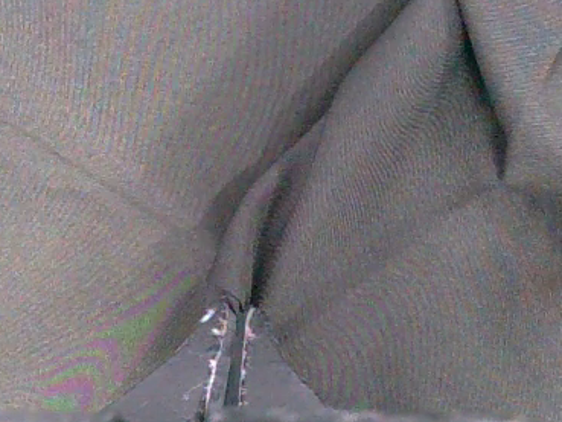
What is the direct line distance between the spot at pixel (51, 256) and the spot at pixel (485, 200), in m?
0.123 m

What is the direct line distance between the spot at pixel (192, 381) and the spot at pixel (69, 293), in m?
0.090 m

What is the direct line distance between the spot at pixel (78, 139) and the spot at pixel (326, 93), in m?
0.069 m

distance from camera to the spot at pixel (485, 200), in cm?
17.0 cm

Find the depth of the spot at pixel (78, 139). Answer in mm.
163 mm

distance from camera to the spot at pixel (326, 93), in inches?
6.5 in

